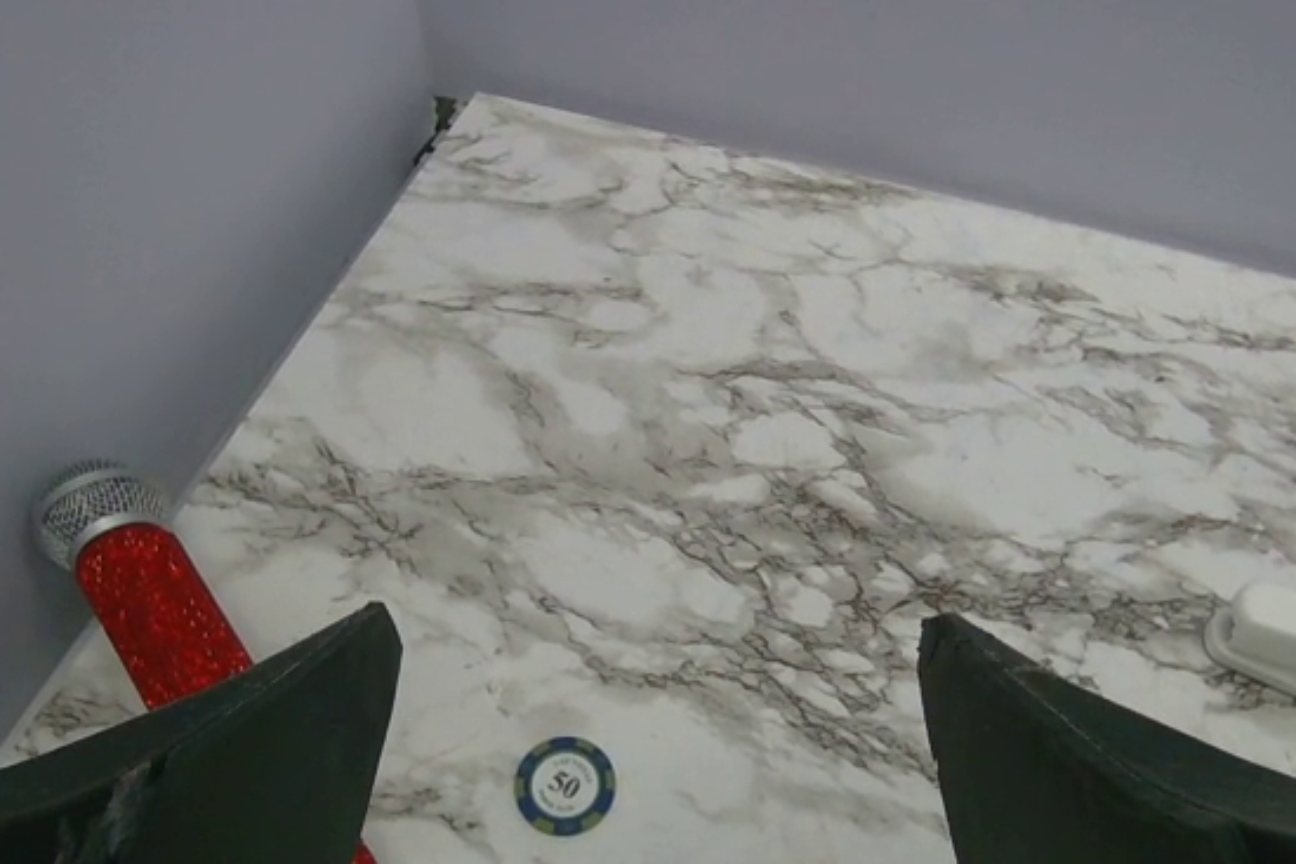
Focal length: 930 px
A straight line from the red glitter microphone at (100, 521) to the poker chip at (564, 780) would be 8.5 inches long.
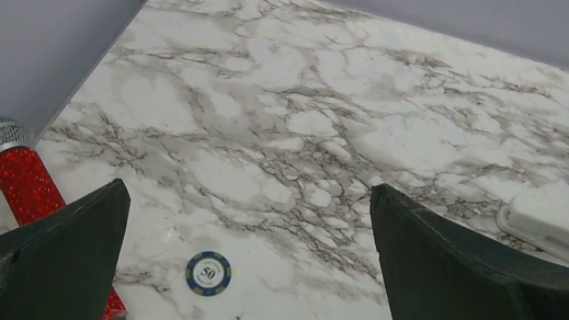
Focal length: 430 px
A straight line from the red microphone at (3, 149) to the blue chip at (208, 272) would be 8.4 inches long.
